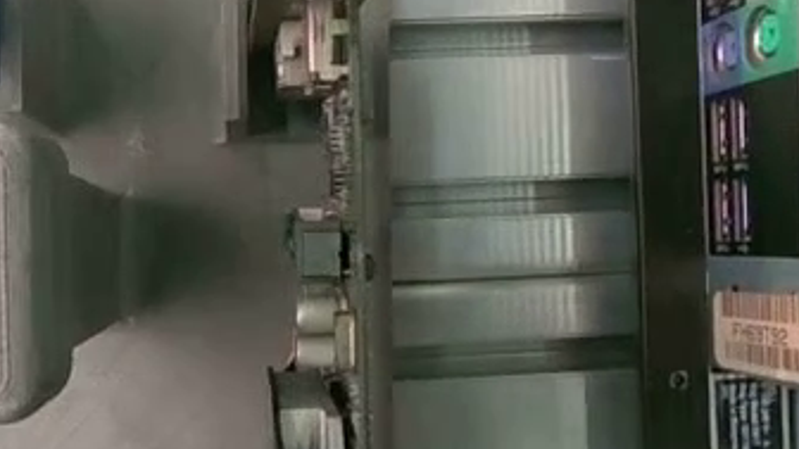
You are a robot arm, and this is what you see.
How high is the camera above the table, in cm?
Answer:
22.8
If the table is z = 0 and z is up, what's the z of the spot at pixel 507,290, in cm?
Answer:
0.0
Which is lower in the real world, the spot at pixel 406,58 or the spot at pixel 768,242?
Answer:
spot at pixel 406,58
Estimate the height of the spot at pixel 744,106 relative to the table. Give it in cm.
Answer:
3.5
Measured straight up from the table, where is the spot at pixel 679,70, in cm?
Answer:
1.9
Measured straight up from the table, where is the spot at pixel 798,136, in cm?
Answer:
5.5
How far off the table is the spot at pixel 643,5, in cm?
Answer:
1.9
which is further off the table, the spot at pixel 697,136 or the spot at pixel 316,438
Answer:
spot at pixel 316,438
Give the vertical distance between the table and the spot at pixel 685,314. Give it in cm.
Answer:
1.8
